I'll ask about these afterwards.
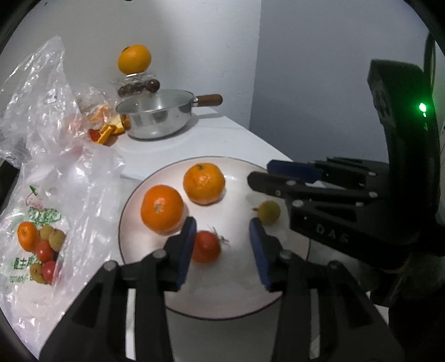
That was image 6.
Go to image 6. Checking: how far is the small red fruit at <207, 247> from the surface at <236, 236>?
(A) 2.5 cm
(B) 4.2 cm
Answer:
(B)
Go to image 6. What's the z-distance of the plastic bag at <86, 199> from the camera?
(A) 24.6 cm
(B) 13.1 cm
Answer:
(B)
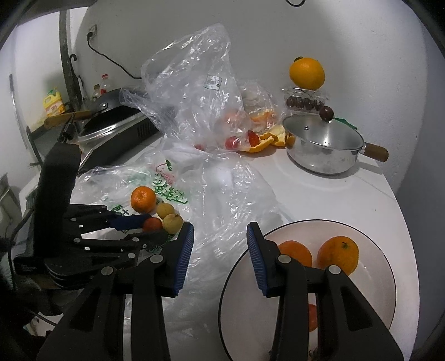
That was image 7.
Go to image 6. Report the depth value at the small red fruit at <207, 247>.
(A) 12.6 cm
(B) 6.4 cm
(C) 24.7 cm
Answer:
(A)
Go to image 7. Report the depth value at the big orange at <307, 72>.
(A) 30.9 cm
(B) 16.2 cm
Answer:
(A)
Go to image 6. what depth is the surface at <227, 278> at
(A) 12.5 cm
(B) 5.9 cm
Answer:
(A)
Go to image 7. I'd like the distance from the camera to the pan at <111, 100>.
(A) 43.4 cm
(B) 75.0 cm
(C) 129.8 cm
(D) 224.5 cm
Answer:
(A)
